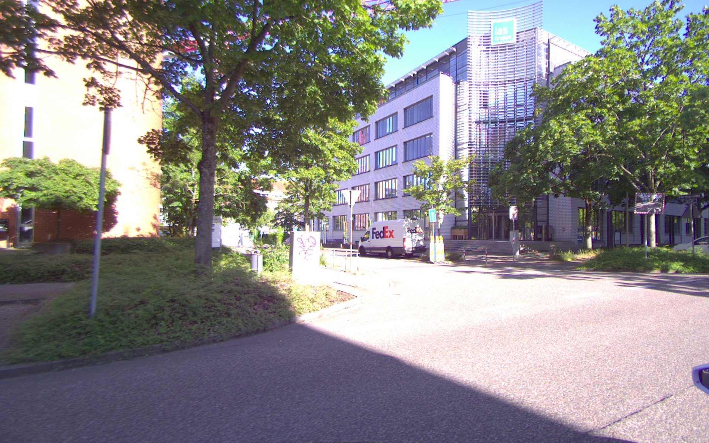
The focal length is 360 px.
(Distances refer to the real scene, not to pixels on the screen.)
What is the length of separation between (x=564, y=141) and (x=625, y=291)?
9.85 m

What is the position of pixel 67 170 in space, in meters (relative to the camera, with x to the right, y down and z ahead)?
(-12.11, -2.16, 15.17)

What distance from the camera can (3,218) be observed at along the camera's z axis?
653 inches

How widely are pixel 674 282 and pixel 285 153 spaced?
12.6m

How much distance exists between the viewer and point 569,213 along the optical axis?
31305 mm

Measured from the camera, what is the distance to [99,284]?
223 inches

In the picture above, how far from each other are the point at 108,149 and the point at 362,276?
631 inches

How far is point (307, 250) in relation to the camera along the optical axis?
973 centimetres

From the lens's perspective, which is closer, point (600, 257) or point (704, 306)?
point (704, 306)

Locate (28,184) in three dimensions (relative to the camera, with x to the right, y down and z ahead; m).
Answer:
(-13.26, -1.56, 14.67)

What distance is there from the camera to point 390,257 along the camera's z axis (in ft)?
76.7

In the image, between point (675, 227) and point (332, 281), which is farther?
point (675, 227)

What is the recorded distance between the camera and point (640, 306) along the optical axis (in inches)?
291

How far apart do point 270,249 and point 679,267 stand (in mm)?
17417

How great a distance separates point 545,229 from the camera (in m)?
32.1

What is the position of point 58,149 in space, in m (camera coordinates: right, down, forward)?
(-14.83, -3.57, 18.07)

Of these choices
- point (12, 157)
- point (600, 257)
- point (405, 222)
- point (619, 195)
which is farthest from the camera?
point (619, 195)

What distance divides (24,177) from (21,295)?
394 inches

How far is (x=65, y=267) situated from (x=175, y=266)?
17.6 feet

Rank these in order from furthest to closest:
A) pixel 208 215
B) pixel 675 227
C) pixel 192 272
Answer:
pixel 675 227
pixel 208 215
pixel 192 272

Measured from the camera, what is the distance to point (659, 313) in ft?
21.7

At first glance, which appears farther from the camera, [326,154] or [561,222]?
[561,222]

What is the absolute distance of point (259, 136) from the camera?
12.1 metres
